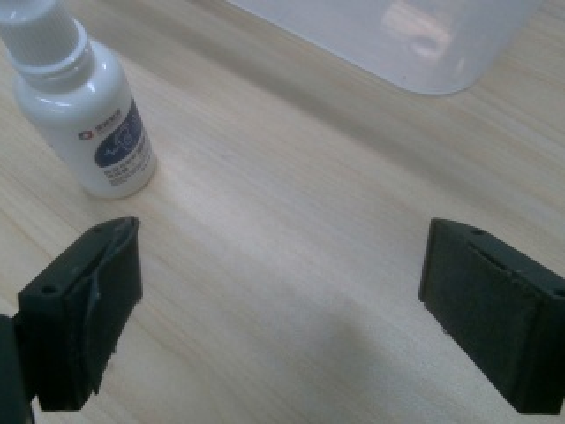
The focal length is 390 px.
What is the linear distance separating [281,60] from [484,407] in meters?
0.153

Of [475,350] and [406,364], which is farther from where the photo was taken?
[406,364]

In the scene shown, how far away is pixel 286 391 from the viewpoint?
0.401 ft

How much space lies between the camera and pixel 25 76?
90 millimetres

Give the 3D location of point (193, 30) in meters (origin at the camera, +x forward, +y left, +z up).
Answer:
(0.179, 0.043, 0.086)

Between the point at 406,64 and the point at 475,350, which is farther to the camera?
the point at 406,64

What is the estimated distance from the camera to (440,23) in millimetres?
191

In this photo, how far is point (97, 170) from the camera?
11.7 centimetres

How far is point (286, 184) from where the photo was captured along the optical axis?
151mm

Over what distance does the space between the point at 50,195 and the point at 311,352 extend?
114mm

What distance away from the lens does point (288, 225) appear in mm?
144

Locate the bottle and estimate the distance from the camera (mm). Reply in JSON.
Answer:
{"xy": [83, 106], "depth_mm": 96}

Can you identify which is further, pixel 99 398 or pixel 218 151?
pixel 218 151

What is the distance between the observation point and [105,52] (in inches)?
3.98

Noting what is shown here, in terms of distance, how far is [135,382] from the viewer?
11.9 cm

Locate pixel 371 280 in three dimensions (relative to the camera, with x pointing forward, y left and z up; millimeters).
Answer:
(139, -31, -24)

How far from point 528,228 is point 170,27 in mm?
176

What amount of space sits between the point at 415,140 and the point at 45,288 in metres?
0.146
